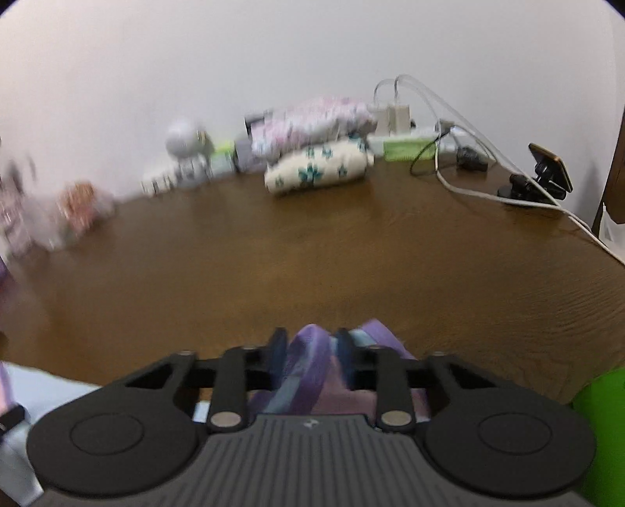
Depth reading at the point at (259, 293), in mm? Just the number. 246
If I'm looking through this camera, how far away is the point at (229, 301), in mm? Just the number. 243
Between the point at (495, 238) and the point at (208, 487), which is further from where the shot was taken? point at (495, 238)
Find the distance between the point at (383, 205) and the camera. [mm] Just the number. 333
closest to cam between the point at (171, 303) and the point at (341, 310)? point at (341, 310)
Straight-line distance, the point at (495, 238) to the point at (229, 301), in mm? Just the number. 261
